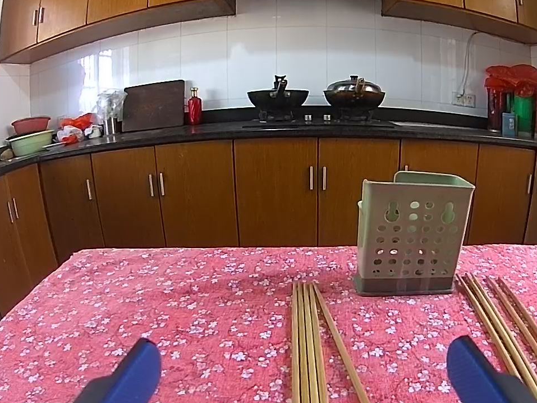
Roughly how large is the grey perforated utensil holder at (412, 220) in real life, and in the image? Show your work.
True size ≈ 15.2 cm
Edges: (409, 294), (417, 171)
Size in pixels = √((417 − 409)² + (294 − 171)²) = 123 px
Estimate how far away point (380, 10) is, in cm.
170.2
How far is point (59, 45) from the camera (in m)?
1.498
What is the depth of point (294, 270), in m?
0.466
